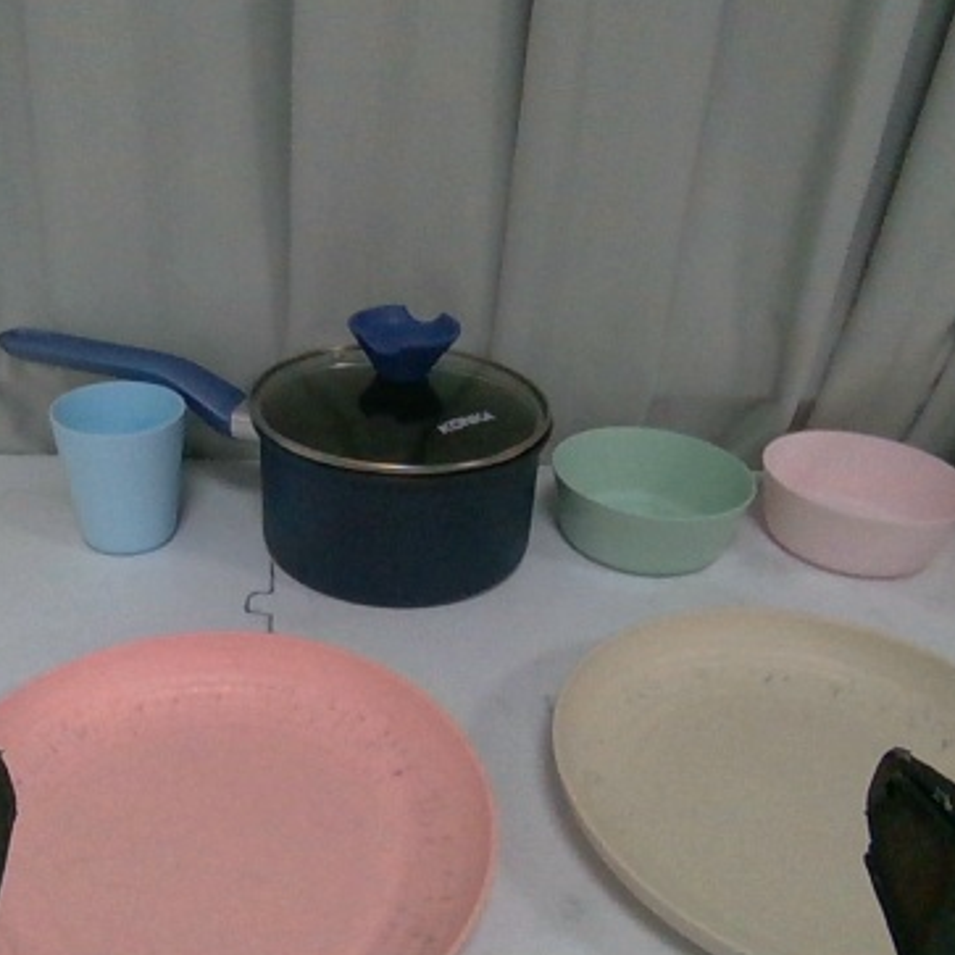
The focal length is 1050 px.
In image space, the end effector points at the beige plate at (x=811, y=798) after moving down.
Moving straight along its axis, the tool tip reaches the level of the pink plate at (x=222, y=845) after 23 centimetres.
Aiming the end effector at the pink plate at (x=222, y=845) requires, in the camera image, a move down.
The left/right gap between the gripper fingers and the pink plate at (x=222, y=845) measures 5 centimetres left.
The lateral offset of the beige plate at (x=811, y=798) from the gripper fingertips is 20 centimetres right.
